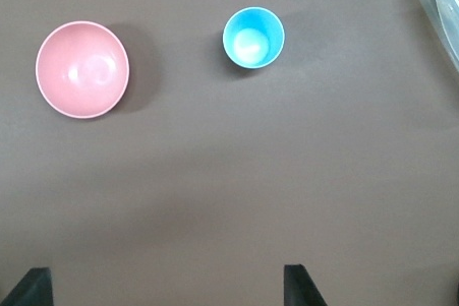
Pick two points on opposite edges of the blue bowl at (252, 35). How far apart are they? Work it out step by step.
Actual size ≈ 8.6 cm
Edge pixels: (253, 7), (253, 68)
Size in pixels = 68 - 7 = 61 px
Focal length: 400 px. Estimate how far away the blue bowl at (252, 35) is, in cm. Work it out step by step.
Distance = focal length * actual size / size in pixels = 400 * 8.6 / 61 = 56.4 cm
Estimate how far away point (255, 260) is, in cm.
59.5
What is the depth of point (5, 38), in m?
0.613
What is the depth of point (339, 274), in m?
0.585
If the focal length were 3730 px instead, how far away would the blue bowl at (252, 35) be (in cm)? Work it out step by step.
Distance = focal length * actual size / size in pixels = 3730 * 8.6 / 61 = 525.9 cm
